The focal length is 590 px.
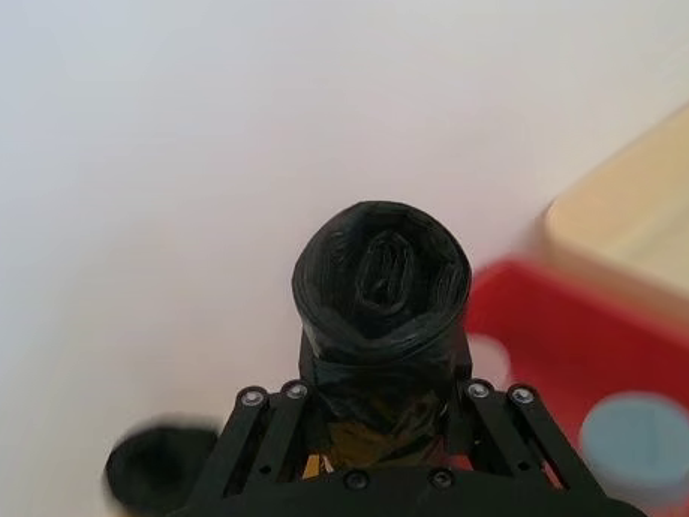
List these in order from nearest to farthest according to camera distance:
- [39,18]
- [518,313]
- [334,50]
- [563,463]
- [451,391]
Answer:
1. [563,463]
2. [451,391]
3. [39,18]
4. [334,50]
5. [518,313]

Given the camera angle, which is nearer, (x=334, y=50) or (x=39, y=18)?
(x=39, y=18)

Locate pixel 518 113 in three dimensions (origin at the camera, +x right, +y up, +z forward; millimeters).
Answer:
(122, 101, 412)

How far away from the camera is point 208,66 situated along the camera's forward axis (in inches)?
10.91

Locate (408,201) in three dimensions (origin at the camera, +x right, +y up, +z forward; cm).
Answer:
(4.0, 3.5, 37.1)

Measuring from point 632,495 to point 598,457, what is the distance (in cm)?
2.0

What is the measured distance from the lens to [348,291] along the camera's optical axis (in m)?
0.143

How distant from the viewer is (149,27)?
25.8 centimetres

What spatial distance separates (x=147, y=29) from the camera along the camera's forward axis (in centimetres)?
25.8

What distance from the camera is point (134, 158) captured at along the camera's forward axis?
266mm

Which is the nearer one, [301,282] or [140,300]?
[301,282]

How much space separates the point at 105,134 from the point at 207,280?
84 mm

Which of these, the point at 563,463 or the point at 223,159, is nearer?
the point at 563,463

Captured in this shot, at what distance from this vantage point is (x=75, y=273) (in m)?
0.261

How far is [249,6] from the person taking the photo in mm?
281

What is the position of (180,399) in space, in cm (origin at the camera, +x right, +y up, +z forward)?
(-8.5, -7.3, 30.5)

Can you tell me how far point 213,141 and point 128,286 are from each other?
3.12 inches

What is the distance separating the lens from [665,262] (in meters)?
0.473

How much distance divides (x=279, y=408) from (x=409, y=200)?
24.1cm

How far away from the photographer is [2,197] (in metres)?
0.239

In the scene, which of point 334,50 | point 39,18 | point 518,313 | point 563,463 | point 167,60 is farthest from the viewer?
point 518,313

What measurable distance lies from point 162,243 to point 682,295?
280 millimetres

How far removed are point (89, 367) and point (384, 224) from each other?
18.8cm
